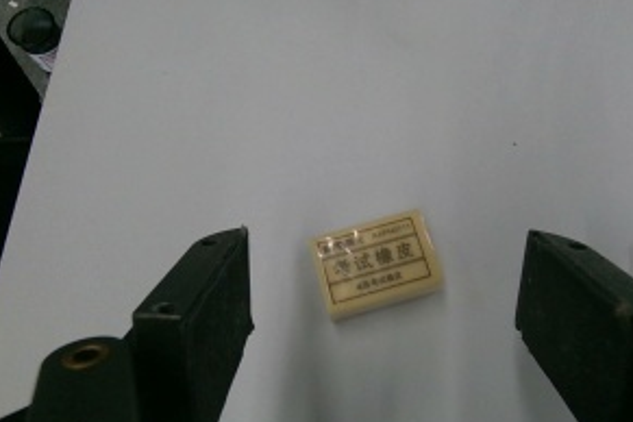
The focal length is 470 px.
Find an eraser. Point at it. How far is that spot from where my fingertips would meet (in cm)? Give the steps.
Where the fingertips would meet: at (375, 262), depth ~ 11.2 cm
Eraser: at (377, 264), depth ~ 12.7 cm
Ahead = object depth - fingertip depth = 12.7 - 11.2 = 1.5 cm
Right of the fingertips ~ 0.2 cm
Down from the fingertips ~ 0.2 cm
Straight-line distance = sqrt(ahead**2 + right**2 + down**2) = sqrt(1.5**2 + 0.2**2 + 0.2**2) = 1.5 cm
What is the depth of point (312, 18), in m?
0.17
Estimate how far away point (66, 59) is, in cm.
16.9
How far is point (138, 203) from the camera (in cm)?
15.1
